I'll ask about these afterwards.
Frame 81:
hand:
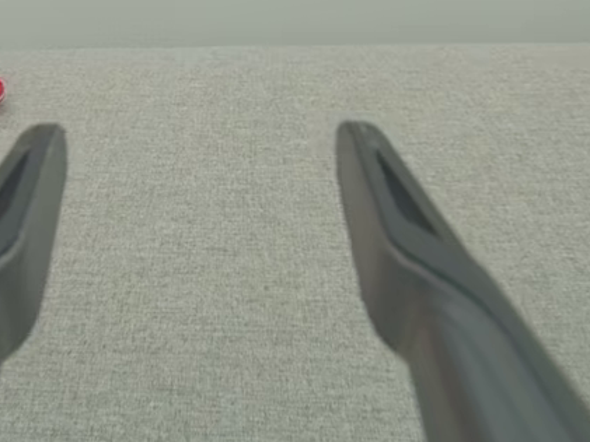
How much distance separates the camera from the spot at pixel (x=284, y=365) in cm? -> 27.1
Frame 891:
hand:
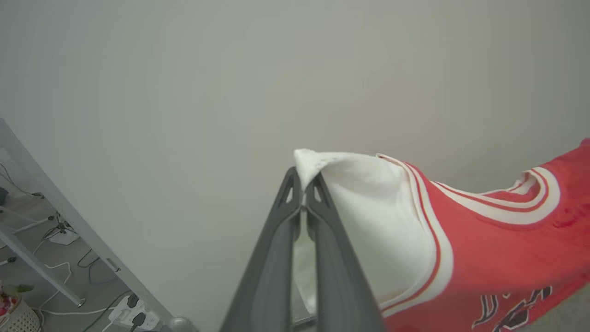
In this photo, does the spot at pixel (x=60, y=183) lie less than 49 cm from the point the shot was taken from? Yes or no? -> Yes.
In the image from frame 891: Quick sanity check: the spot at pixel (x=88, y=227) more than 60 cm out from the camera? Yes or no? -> No.
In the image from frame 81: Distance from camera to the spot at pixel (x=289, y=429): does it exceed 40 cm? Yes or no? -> No.
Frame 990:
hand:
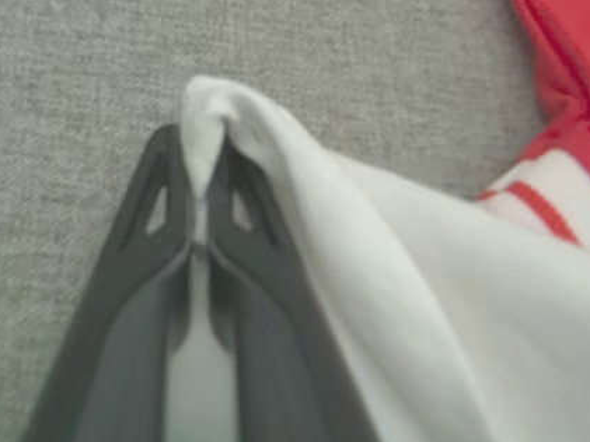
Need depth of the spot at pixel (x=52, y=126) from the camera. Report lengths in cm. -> 10.6
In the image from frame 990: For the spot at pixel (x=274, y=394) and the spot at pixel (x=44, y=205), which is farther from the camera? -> spot at pixel (x=44, y=205)
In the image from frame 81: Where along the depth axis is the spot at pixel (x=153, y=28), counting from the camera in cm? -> 69.3
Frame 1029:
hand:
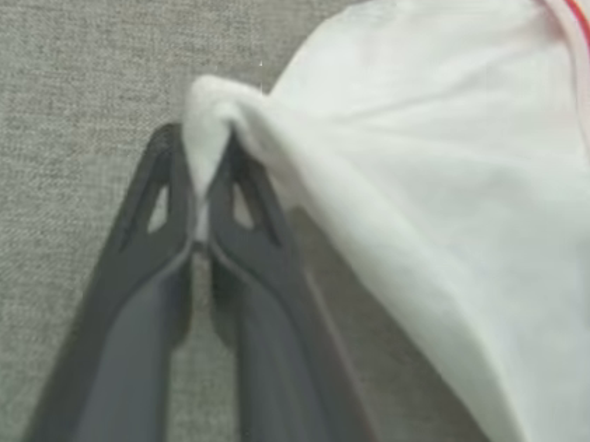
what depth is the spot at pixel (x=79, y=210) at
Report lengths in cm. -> 13.9
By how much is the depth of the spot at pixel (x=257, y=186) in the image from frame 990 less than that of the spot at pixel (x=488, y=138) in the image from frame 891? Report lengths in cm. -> 37.4
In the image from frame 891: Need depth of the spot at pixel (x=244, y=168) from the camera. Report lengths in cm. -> 40.6
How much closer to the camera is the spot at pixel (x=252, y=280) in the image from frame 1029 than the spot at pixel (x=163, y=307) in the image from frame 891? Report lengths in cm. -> 28.9
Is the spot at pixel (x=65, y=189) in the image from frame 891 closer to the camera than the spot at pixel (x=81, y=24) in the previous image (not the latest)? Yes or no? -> No.
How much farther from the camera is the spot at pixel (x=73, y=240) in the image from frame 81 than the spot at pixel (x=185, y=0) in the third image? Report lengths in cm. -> 18.6
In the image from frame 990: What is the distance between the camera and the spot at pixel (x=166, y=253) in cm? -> 7.8
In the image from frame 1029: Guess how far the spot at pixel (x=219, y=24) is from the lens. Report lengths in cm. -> 16.9
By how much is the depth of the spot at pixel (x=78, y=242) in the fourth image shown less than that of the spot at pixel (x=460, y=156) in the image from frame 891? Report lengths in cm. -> 33.4
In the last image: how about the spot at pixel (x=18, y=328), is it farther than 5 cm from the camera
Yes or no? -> Yes.
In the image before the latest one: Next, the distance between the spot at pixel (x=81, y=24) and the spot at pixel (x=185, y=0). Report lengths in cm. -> 2.1
